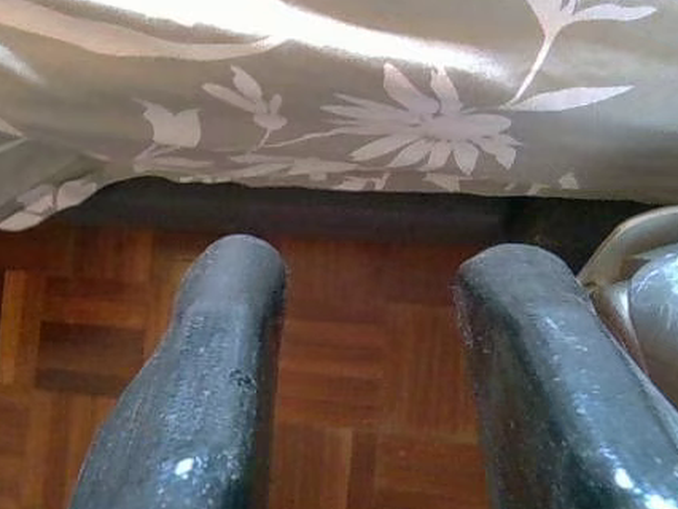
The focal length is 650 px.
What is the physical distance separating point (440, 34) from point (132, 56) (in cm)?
11.6

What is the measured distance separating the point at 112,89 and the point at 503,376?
0.745ft

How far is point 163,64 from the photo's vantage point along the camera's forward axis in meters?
0.242

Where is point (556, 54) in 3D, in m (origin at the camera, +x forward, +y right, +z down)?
(0.219, 0.074, -0.069)

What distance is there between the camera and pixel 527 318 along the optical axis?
74mm

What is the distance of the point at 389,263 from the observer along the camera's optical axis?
2.047 feet

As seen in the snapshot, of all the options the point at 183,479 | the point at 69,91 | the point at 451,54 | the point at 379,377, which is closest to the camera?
the point at 183,479

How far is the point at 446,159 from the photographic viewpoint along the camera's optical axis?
0.281 metres

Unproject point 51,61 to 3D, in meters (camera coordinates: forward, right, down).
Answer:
(0.249, -0.115, -0.077)

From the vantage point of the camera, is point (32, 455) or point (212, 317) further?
point (32, 455)

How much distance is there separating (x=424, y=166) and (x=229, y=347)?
236mm

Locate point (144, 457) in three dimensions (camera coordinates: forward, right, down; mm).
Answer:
(56, -17, 18)

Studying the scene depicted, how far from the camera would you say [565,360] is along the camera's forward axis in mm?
66

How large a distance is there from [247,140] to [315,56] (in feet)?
0.208

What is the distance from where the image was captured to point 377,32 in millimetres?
224

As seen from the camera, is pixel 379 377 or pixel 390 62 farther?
pixel 379 377

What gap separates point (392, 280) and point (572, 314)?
0.549 m

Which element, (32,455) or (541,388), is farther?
(32,455)

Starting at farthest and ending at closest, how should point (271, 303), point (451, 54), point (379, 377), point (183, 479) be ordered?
1. point (379, 377)
2. point (451, 54)
3. point (271, 303)
4. point (183, 479)

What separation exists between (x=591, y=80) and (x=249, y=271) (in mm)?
180

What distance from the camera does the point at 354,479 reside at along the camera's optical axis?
2.047 ft

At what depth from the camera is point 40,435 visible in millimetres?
699

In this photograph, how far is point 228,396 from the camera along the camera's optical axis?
6.1cm
